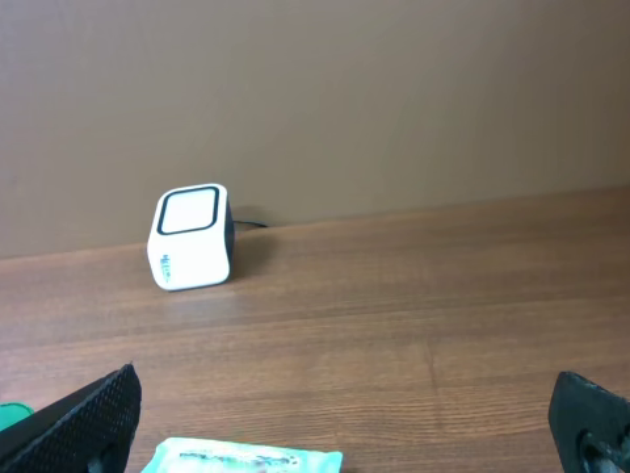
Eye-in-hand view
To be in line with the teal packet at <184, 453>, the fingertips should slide 4.1 in to the left.
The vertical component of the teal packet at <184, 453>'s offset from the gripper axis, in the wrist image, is 6.6 in down.
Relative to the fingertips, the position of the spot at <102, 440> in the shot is lower.
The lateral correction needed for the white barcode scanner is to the left.
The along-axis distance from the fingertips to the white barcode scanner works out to 15.0 in.
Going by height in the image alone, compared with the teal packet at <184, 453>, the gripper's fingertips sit higher.
